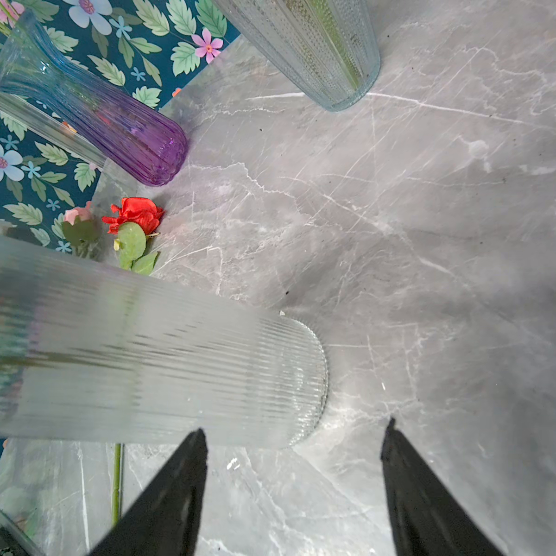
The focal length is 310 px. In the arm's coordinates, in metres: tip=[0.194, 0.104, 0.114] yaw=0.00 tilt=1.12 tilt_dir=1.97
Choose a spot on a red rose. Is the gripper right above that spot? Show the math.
Red rose: pixel (139, 211)
Spot straight below the gripper: (415, 448)
Offset right in the image ~ -0.323 m
Offset up in the image ~ 0.288 m
Image right, in the arm's axes = (cos(yaw), sin(yaw)) = (cos(0.00), sin(0.00)) = (1.000, 0.000)
Image up, in the arm's axes = (-sin(yaw), cos(yaw)) = (0.000, 1.000)
Move = offset right * image right + offset up * image up = -0.323 * (1.000, 0.000) + 0.288 * (0.000, 1.000) = (-0.323, 0.288) m
New position = tip + move = (0.194, 0.104) + (-0.323, 0.288) = (-0.129, 0.392) m
Distance to move = sqrt((-0.323)**2 + 0.288**2) = 0.433 m
Lined up (within 0.02 m)? 0.433 >= 0.02, so no
